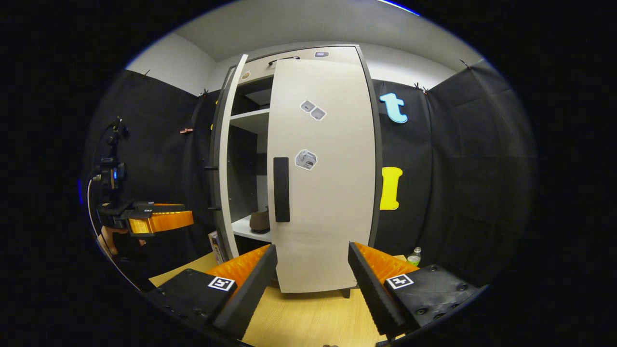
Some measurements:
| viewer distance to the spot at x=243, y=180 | 64.2 cm. |
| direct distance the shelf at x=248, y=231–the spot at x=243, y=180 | 26.7 cm. |
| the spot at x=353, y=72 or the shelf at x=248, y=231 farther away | The shelf at x=248, y=231. |
